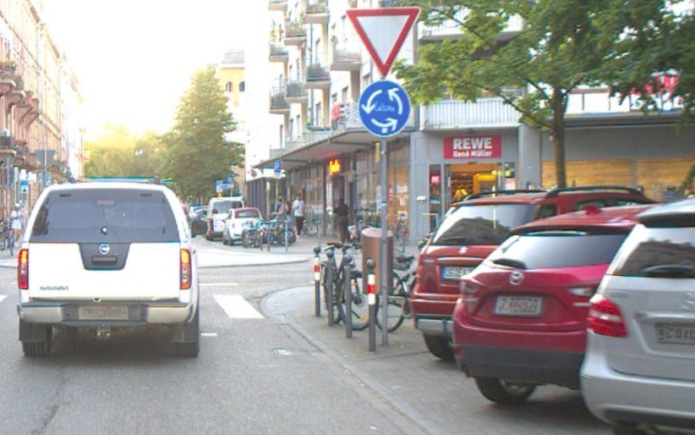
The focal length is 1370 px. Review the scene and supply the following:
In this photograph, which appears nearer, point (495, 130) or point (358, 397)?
point (358, 397)

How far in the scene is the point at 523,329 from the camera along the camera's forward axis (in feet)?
32.4

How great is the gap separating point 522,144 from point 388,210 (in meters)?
10.2

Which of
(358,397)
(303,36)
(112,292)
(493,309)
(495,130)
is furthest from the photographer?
(303,36)

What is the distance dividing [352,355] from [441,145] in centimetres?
3005

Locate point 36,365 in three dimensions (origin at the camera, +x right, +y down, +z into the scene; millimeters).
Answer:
(-3026, 1374, 13083)

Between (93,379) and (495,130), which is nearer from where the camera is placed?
(93,379)

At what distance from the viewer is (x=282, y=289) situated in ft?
78.8

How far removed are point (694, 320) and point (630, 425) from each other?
3.32 feet

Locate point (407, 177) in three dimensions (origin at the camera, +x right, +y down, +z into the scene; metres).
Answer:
(1.92, -1.24, 45.12)

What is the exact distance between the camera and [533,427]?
960cm

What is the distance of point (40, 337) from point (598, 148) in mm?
29901

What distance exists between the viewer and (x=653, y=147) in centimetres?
4111

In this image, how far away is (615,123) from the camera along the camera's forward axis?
41.3 metres

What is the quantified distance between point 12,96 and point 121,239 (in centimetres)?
6735

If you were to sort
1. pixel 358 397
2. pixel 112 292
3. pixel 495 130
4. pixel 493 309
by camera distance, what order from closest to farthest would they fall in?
pixel 493 309 < pixel 358 397 < pixel 112 292 < pixel 495 130

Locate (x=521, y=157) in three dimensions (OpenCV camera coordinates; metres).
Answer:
(5.29, -1.74, 43.04)

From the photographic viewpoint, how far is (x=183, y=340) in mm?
13712

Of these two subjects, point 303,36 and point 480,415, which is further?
point 303,36

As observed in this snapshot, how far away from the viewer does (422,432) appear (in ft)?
31.3

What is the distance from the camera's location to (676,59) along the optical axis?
49.4 feet

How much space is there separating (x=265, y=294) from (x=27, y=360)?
1003 cm

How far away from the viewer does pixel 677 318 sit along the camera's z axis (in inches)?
306
